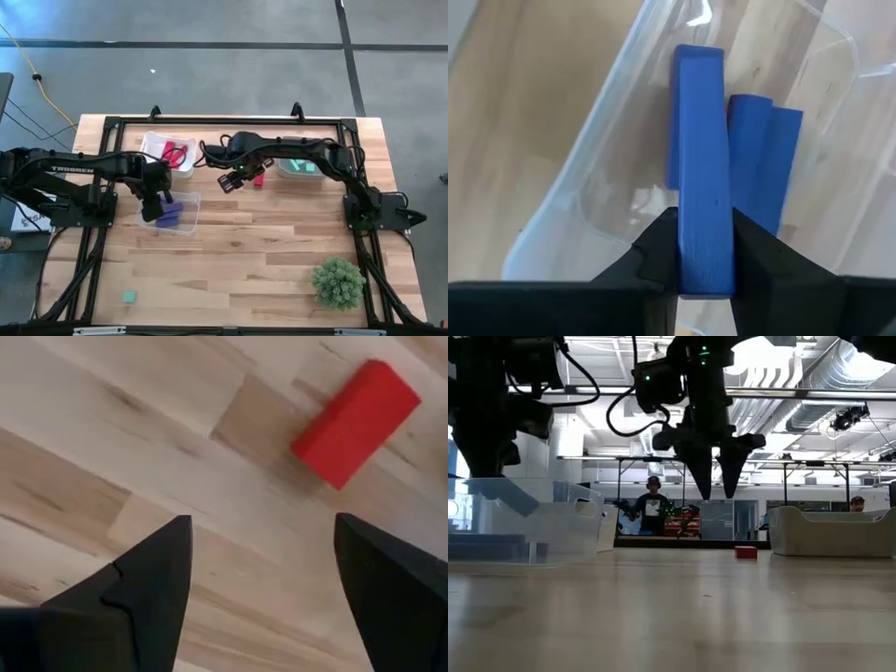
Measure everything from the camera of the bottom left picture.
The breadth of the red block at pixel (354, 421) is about 3.3 cm.
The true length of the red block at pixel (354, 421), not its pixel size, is 6.1 cm.
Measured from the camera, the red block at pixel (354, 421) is 18.1 cm away.
